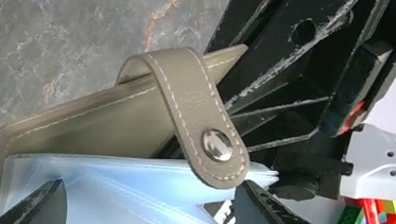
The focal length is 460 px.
From the lens, the strap at (193,99) is about 126 mm away.
In camera coordinates, the point at (137,205) has a depth of 151 mm.
Checking the point at (307,57) against the point at (18,105), the farther from the camera turns out to be the point at (18,105).
The z-distance from the camera to the point at (226,31) is 185 mm.
Along the camera's viewing axis, the point at (166,95) is 124 mm out.
distance from the strap at (193,99) to the point at (166,95) is roughly 8 mm
